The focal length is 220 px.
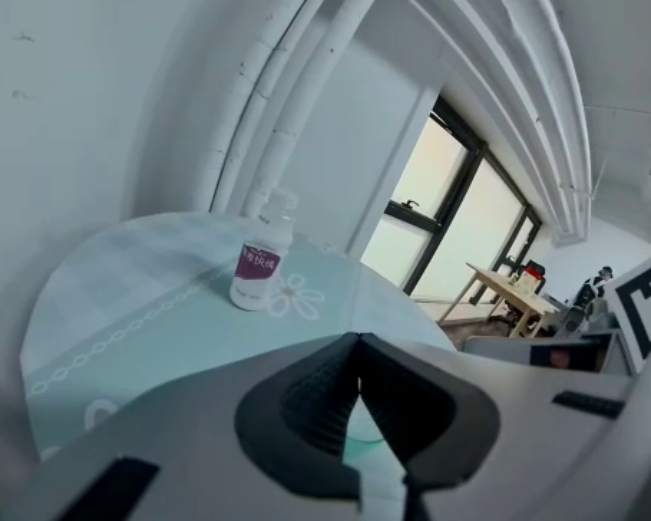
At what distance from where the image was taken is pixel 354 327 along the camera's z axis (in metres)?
0.415

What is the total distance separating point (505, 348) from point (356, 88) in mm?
1007

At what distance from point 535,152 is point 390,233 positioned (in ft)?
5.450

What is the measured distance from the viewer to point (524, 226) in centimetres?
250.1

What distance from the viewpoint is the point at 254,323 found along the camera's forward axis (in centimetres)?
32.8

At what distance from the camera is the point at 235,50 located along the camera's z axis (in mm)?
518

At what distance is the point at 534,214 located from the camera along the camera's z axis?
2.394 m

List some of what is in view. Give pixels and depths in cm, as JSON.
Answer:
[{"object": "bottle", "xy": [258, 264], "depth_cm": 30.8}]

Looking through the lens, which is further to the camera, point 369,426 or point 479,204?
point 479,204

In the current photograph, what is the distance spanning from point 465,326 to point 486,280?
92.1 cm

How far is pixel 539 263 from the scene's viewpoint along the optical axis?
277.5 centimetres

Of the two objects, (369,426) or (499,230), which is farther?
(499,230)

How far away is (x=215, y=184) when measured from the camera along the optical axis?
61.4cm

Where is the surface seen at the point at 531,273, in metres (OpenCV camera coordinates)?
(1.780, 0.174, 1.422)

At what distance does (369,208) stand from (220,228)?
2.504 feet

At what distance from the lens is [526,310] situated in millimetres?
1258

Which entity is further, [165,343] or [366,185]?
[366,185]

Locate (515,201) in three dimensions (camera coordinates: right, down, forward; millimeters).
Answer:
(2442, -699, 2105)
